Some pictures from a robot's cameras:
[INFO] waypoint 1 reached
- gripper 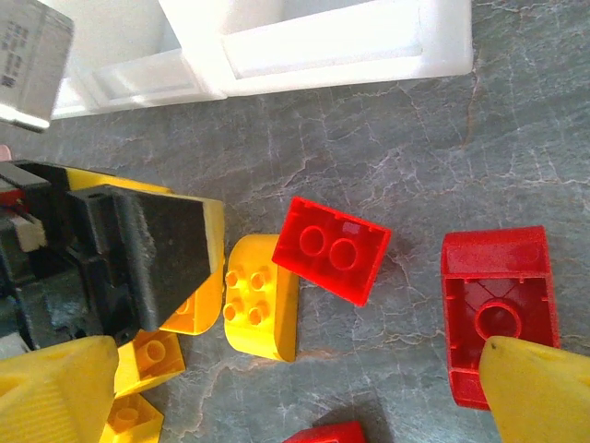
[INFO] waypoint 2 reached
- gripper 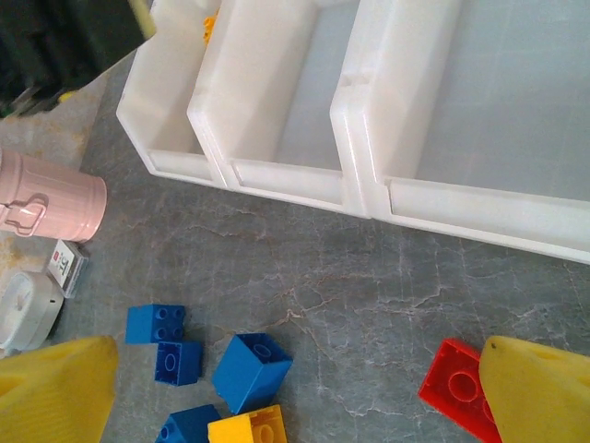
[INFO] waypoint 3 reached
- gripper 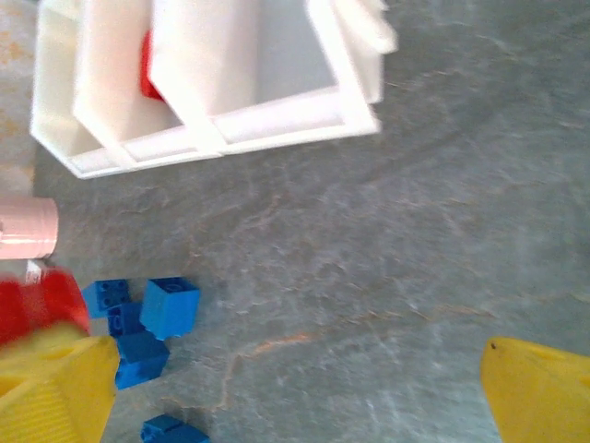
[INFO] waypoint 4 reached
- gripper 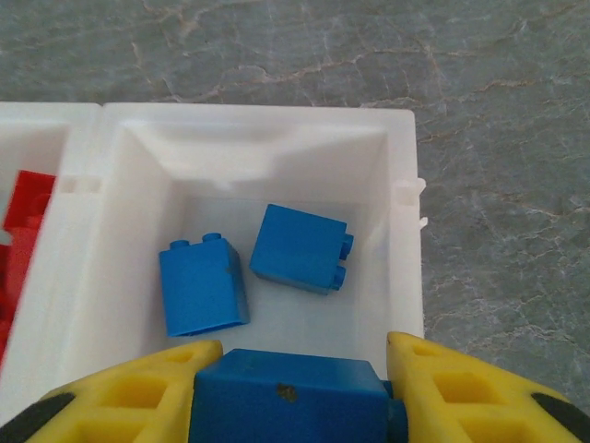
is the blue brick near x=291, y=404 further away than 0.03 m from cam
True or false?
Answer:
true
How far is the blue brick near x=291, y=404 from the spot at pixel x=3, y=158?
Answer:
0.183 m
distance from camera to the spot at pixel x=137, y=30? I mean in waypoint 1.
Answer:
0.260 m
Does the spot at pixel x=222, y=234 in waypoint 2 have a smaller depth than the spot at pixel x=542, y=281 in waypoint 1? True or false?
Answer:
false
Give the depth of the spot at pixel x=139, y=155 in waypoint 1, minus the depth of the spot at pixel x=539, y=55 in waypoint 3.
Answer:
0.114 m
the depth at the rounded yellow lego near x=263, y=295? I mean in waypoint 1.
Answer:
0.170 m
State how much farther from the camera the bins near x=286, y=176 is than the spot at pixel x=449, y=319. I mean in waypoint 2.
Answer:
0.034 m
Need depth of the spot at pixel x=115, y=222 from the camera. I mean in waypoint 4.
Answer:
0.134 m
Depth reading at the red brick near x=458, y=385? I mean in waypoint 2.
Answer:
0.168 m
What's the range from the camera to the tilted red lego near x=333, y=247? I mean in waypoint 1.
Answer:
0.151 m
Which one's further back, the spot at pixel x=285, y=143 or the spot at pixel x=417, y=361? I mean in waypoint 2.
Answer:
the spot at pixel x=285, y=143
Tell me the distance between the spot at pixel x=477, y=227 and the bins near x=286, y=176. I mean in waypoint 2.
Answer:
0.115 m
